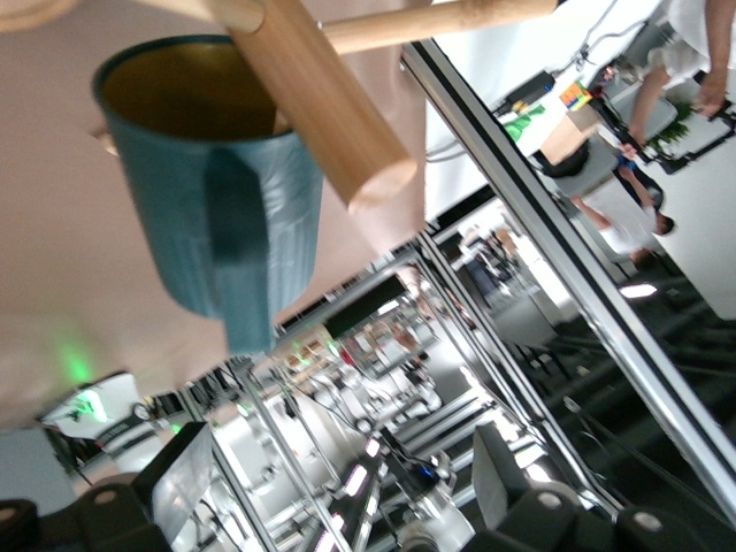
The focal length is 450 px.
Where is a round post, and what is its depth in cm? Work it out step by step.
Pixel: (328, 109)
Edges: (292, 125), (355, 79)
Size in the image = √((355 - 292)² + (125 - 79)²) = 78 px
Physical size ≈ 2.2 cm
Distance = focal length · physical size / size in the image = 450 · 2.2 / 78 = 12.7 cm
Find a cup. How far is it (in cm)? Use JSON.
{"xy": [220, 184], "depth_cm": 13.5}
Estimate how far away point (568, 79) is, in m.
1.166
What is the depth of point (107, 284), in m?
0.702
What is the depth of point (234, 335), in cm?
16.7
